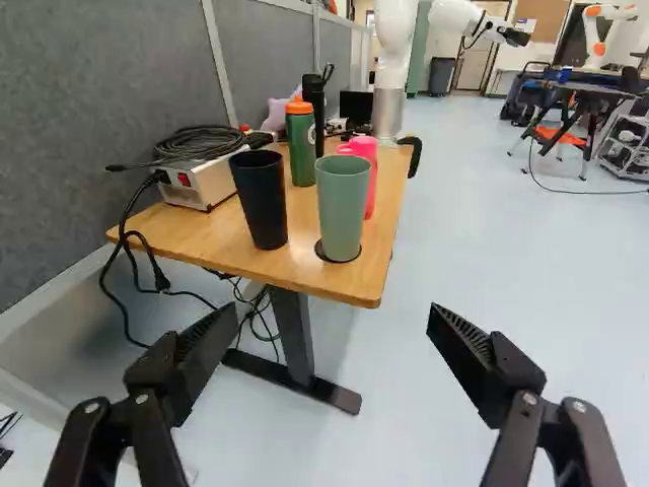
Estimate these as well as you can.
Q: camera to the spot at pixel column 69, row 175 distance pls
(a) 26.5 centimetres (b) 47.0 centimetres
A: b
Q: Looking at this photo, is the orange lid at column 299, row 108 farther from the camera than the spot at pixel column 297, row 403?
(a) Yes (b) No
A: b
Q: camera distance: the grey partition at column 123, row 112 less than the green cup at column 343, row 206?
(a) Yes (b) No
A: b
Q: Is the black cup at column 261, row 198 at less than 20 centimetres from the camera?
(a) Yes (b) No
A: b
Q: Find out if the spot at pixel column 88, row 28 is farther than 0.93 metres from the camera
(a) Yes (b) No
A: b
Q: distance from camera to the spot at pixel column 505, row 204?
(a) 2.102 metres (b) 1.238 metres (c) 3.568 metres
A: a
